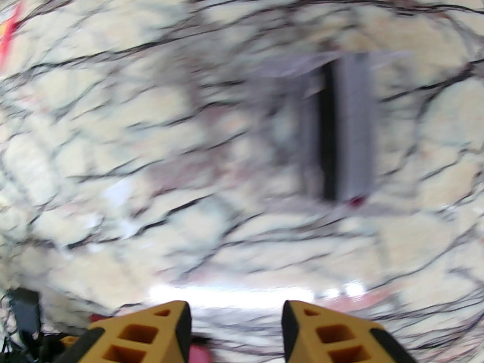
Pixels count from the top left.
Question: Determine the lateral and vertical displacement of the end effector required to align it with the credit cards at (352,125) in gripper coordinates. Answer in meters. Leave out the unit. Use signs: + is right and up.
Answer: [0.061, 0.032]

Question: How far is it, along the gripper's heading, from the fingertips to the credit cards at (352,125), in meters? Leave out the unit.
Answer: 0.078

